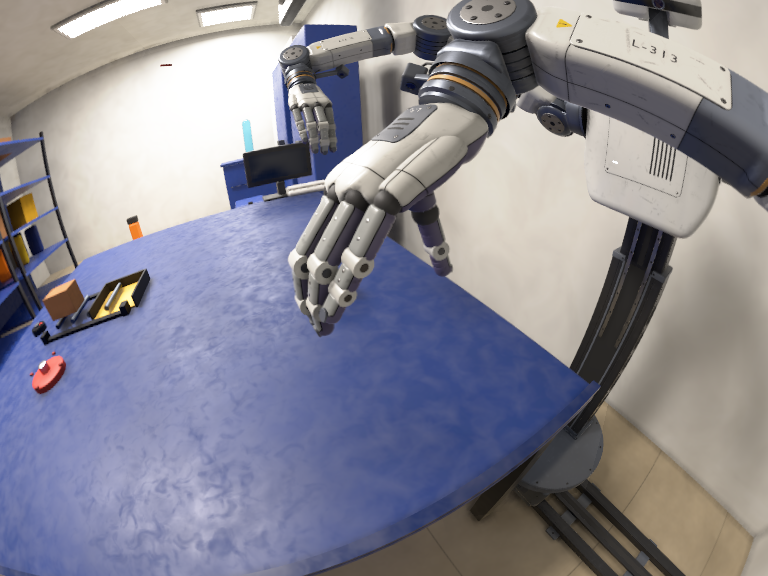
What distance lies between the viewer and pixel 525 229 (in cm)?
147.0

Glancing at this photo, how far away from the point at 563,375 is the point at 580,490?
0.886 metres

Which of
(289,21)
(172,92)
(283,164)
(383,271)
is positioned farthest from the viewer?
(172,92)

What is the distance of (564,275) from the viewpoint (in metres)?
1.313

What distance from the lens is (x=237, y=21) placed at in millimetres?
2896

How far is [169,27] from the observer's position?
2.250 meters

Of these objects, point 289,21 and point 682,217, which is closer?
point 682,217

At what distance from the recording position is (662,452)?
0.837 m

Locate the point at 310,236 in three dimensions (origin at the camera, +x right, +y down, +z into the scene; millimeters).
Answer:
(-45, -31, 176)

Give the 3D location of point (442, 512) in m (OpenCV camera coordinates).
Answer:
(0.072, 0.278, 0.292)

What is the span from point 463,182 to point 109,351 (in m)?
1.963

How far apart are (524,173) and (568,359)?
102.8 cm

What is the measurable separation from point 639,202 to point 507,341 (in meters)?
0.377

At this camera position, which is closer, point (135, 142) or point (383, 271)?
point (383, 271)

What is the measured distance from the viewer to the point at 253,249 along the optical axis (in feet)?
3.352

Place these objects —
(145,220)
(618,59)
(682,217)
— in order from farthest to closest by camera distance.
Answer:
(145,220)
(682,217)
(618,59)

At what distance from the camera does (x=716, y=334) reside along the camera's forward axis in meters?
0.615

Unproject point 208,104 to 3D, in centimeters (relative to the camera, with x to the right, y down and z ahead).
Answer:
(-287.1, -300.2, 364.4)

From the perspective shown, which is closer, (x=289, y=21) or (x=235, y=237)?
(x=235, y=237)

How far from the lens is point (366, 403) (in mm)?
457

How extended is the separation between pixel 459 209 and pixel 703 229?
1494mm

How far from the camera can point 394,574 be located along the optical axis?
0.676 meters

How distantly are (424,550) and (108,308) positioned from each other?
1.341 meters
